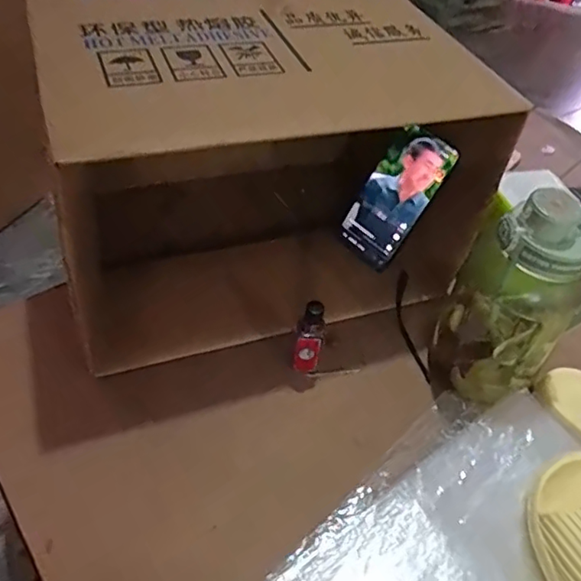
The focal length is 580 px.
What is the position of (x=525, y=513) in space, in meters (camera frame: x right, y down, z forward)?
(0.193, 0.182, 0.475)

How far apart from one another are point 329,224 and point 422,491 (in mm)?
322

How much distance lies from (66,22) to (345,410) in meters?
0.528

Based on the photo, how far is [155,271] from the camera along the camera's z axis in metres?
0.652

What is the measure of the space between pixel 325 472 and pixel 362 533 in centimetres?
17.1

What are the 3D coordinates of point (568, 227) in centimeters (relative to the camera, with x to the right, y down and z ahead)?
(21.9, -5.0, 45.8)

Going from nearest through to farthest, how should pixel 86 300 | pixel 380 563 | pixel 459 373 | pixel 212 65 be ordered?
pixel 380 563 < pixel 212 65 < pixel 459 373 < pixel 86 300

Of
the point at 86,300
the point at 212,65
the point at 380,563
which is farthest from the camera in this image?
the point at 86,300

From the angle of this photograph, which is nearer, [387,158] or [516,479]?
[516,479]

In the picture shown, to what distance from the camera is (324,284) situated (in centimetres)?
67.1

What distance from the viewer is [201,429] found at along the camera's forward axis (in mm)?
562

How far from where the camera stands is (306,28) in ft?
1.811

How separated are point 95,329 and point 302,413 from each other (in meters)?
0.246

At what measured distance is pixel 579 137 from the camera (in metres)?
1.009

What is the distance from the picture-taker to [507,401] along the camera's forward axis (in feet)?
1.788

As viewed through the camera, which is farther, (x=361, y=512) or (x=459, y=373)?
(x=459, y=373)

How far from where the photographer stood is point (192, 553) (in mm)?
598

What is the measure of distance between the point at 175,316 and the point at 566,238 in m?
0.413

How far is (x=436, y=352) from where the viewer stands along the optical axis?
0.583 meters

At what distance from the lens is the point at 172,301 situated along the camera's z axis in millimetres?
664

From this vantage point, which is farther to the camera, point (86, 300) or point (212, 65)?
point (86, 300)

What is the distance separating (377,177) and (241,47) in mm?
205

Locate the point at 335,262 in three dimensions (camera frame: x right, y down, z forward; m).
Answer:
(0.053, -0.032, 0.673)
